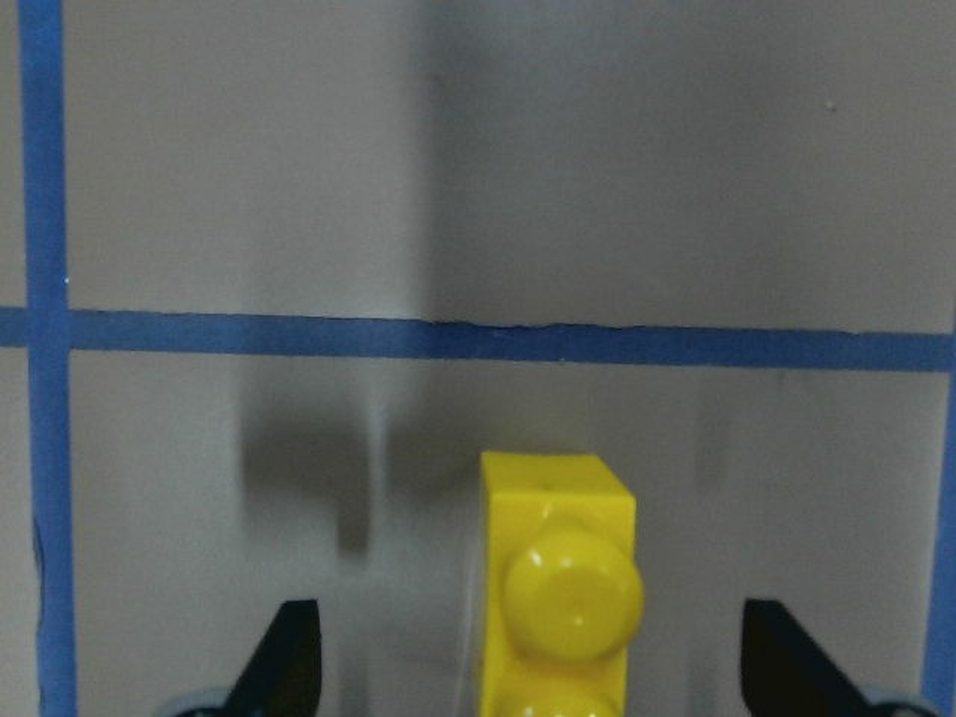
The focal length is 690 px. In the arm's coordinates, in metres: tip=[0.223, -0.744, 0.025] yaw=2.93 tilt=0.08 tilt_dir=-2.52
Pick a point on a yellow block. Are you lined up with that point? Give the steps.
Yellow block: at (562, 578)
Where the gripper would land: (535, 609)
Error right in the picture ≈ 0.003 m
Error up in the picture ≈ 0.017 m
Picture right, in the arm's axes = (cos(yaw), sin(yaw)) = (cos(2.93), sin(2.93)) = (-0.978, 0.210)
Picture up, in the arm's axes = (-sin(yaw), cos(yaw)) = (-0.210, -0.978)
Move = error right × picture right + error up × picture up = 0.003 × (-0.978, 0.210) + 0.017 × (-0.210, -0.978) = (-0.007, -0.016) m
Target = tip + move = (0.223, -0.744) + (-0.007, -0.016) = (0.216, -0.760) m
Distance to move = √((-0.007)² + (-0.016)²) = 0.017 m
Lined up (within 0.02 m)? 0.017 < 0.02, so yes
